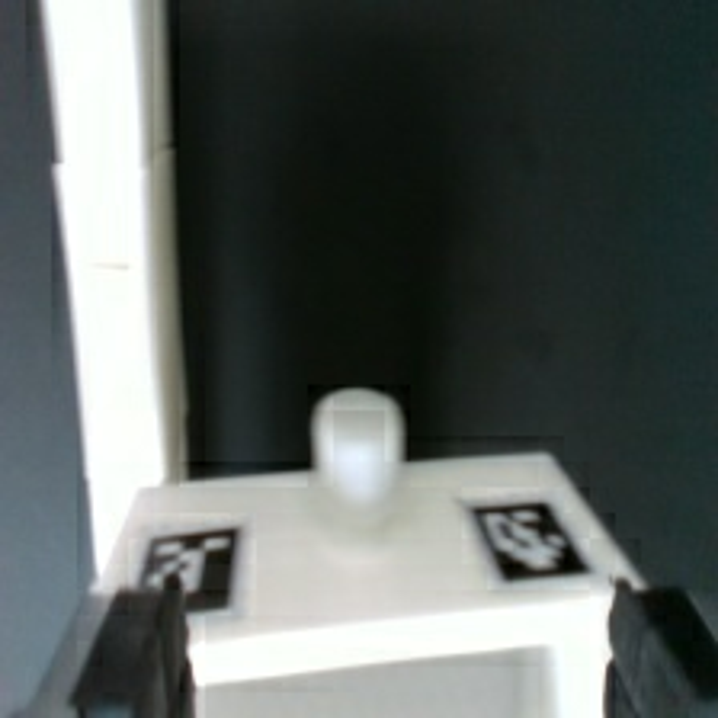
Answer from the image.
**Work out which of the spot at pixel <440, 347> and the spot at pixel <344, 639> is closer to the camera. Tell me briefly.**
Pretty sure it's the spot at pixel <344, 639>.

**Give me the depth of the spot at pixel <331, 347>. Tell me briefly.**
The camera is 17.6 centimeters from the spot at pixel <331, 347>.

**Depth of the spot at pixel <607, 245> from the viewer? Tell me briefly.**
Somewhere near 18.1 centimeters.

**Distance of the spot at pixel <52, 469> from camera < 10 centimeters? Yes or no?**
no

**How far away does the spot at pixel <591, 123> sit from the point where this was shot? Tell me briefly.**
Its depth is about 17.2 centimeters.

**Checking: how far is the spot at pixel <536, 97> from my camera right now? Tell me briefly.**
About 16.8 centimeters.

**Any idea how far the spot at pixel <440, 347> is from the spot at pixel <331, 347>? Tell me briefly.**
Roughly 3.9 centimeters.

